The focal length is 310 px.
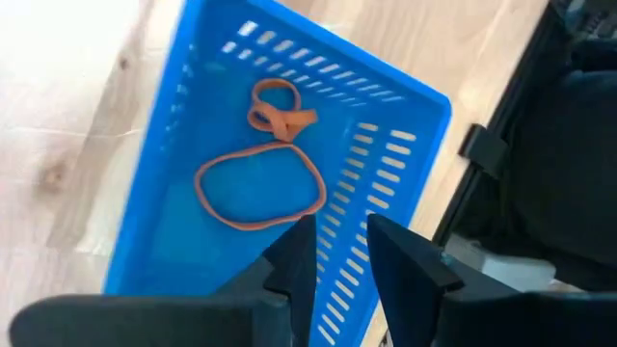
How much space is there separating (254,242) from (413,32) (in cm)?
15.3

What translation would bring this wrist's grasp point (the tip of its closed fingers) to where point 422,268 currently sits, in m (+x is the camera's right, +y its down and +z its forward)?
(0.014, 0.001, -0.043)

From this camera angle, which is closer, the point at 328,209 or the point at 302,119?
the point at 302,119

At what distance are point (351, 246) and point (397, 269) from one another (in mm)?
89

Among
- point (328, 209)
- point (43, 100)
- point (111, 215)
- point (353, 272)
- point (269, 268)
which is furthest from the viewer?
point (328, 209)

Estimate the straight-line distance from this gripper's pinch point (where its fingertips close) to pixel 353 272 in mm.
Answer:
61

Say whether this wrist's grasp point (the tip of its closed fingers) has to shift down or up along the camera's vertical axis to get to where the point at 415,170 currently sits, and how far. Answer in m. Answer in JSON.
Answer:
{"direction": "up", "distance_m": 0.022}

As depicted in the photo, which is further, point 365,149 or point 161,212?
point 365,149

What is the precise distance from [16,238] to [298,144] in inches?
5.05

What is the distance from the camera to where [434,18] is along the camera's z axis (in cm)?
18.8

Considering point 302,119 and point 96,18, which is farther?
point 302,119

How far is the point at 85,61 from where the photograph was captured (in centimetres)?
12.1

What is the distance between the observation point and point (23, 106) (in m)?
0.117

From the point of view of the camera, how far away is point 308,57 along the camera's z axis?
0.387 feet

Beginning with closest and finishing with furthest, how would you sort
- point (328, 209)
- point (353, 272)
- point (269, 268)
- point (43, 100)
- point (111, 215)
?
point (269, 268) < point (43, 100) < point (111, 215) < point (353, 272) < point (328, 209)

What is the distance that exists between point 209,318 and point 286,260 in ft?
0.115

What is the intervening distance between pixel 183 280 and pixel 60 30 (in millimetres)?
120

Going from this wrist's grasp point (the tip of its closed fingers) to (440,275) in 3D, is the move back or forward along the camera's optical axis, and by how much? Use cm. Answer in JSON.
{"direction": "back", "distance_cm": 4.6}

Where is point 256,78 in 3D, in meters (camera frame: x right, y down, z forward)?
(-0.026, -0.046, 0.148)

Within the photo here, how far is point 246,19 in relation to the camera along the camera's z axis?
0.099 m

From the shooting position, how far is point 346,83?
0.135 meters

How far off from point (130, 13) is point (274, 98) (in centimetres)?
6.8

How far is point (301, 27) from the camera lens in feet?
0.323

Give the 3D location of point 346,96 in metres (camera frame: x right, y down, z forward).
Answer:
(0.018, -0.040, 0.155)

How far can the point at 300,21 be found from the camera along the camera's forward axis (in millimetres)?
98

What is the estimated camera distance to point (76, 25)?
0.384 feet

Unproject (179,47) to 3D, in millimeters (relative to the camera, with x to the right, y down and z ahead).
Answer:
(-36, -35, 84)
